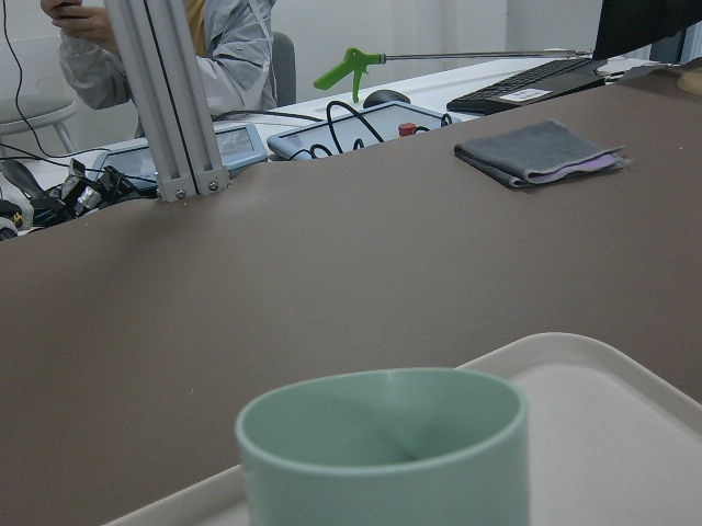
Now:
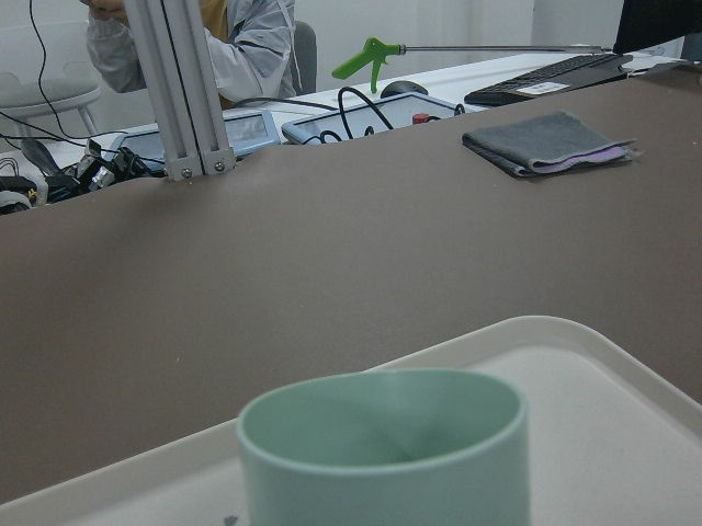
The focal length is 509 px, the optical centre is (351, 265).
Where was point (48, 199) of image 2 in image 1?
[34, 223]
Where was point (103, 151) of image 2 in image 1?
[87, 171]
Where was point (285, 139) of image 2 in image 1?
[272, 152]
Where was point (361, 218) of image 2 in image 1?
[362, 235]
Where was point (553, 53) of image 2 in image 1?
[528, 58]
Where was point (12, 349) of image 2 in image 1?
[17, 386]
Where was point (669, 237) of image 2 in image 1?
[668, 244]
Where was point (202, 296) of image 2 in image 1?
[209, 322]
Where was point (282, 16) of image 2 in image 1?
[259, 28]
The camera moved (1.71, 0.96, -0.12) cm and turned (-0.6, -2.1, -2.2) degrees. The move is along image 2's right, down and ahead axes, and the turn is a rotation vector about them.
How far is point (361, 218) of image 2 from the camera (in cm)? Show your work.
In image 1: (362, 235)
Lens distortion: small
Corrected for the turn = (362, 235) rotated by (0.6, 2.1, 2.2) degrees = (382, 230)
Shift in x = 382 - 361 = 21 px
Pixels from centre = 382 - 351 = 31 px
Depth = (focal length · move right - pixels from centre · move ahead) / shift = (509 · 1.71 - 31 · (-0.12)) / 21 = (870.39 - (-3.72)) / 21 = 874.11 / 21 = 41.6 cm
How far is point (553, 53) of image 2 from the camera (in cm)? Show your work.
In image 1: (528, 58)
Lens distortion: small
Corrected for the turn = (528, 58) rotated by (0.6, 2.1, 2.2) degrees = (558, 56)
Shift in x = 558 - 553 = 5 px, too small to triangulate
Estimated depth ≈ 131.0 cm
